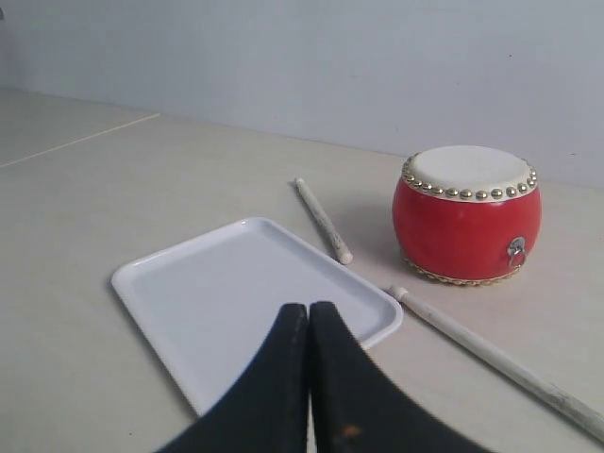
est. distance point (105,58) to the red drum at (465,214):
40 inches
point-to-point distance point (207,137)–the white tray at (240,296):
21 inches
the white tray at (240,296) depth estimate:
18 inches
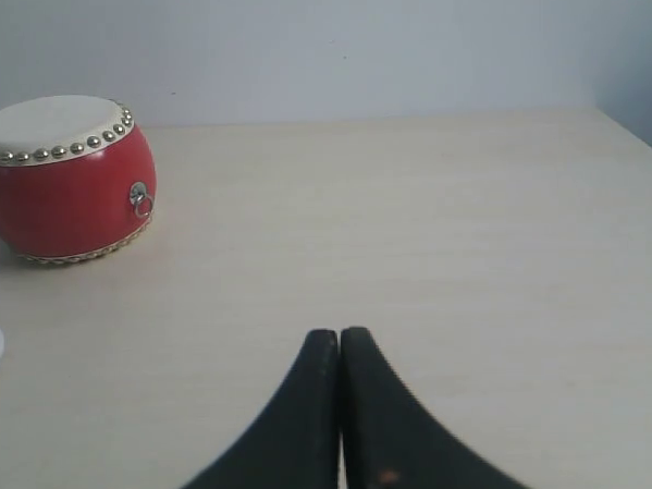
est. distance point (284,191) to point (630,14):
18 inches
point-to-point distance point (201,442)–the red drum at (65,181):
8 inches
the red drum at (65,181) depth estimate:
15 inches
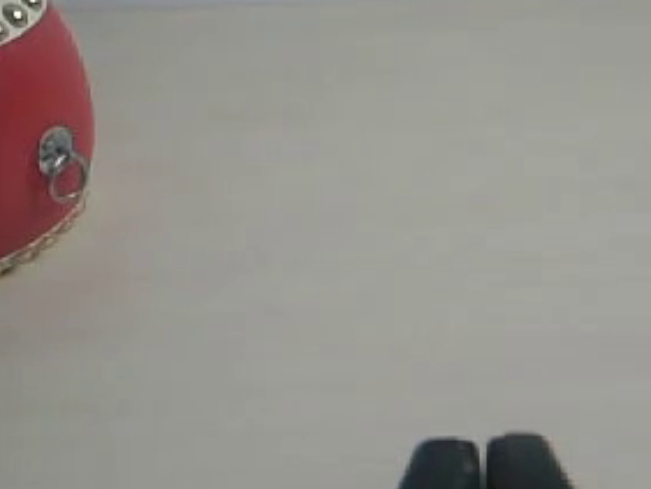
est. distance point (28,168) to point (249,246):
4 inches
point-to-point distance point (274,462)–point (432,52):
12 inches
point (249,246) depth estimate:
19 inches
